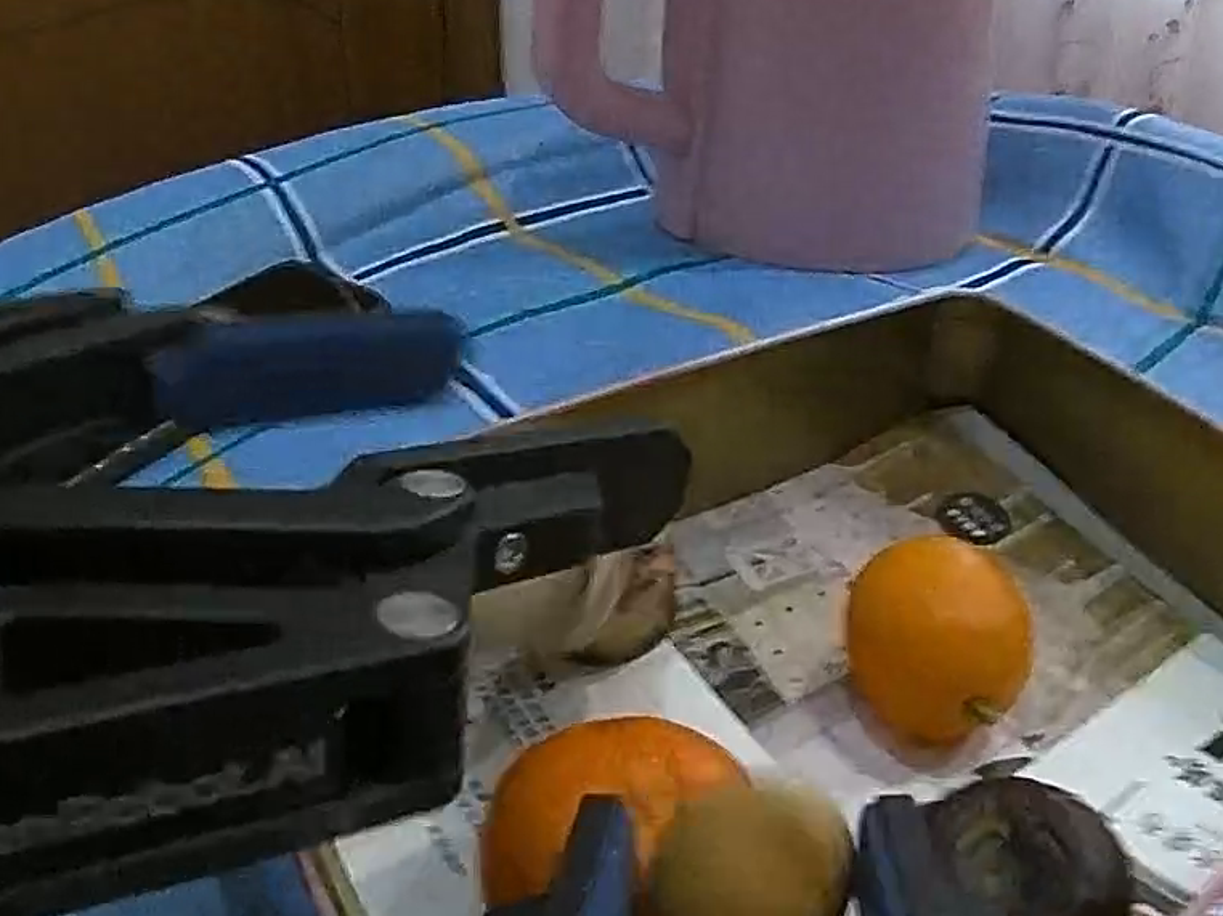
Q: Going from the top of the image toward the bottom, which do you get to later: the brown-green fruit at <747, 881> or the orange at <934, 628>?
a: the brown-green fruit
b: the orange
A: a
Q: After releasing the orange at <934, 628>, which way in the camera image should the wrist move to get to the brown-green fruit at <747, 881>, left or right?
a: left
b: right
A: a
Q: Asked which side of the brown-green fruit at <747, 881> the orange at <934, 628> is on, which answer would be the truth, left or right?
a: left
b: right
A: b
